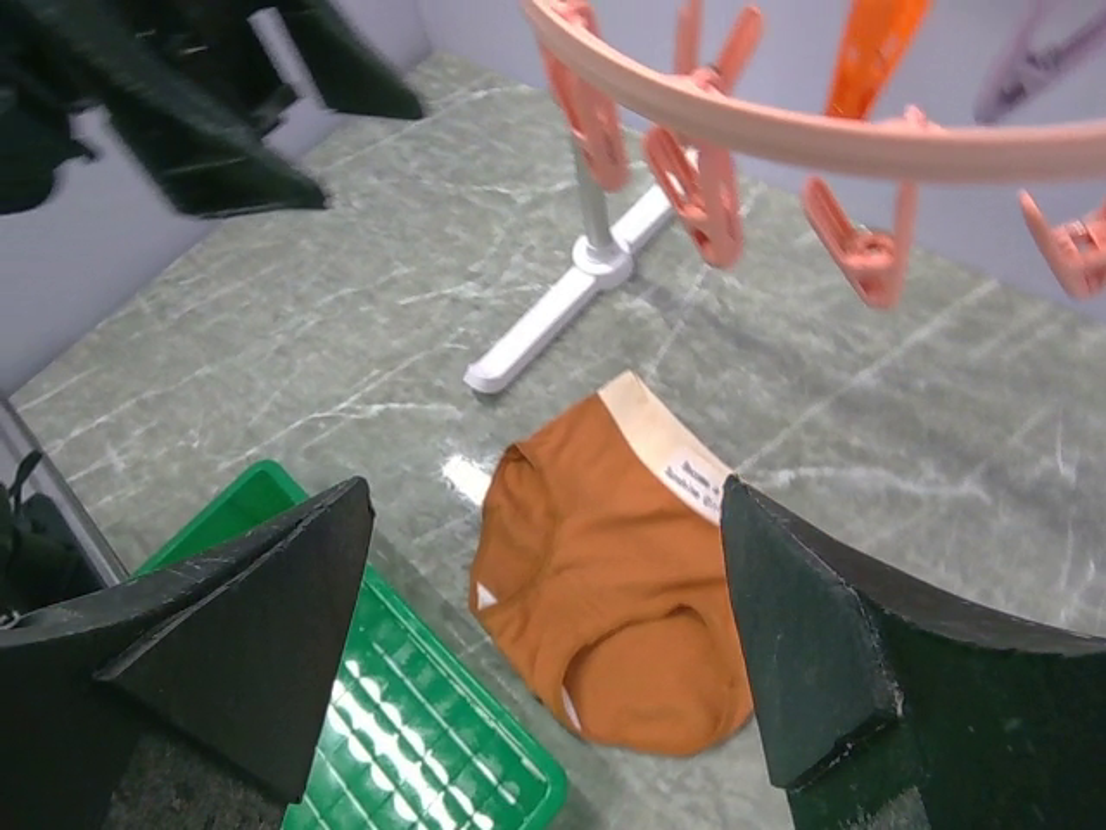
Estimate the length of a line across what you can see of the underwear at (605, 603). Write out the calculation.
Actual size ≈ 27.8 cm
Opposite edges: (585, 401), (620, 745)
Apparent size = sqrt((620 - 585)^2 + (745 - 401)^2) = 346 px
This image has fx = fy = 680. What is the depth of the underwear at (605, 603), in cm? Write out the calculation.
Distance from the camera = focal length * actual size / apparent size = 680 * 27.8 / 346 = 54.6 cm
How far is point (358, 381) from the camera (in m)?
0.684
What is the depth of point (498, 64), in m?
0.891
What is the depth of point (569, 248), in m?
0.718
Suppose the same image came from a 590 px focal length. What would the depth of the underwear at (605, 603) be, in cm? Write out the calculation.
Distance from the camera = focal length * actual size / apparent size = 590 * 27.8 / 346 = 47.4 cm
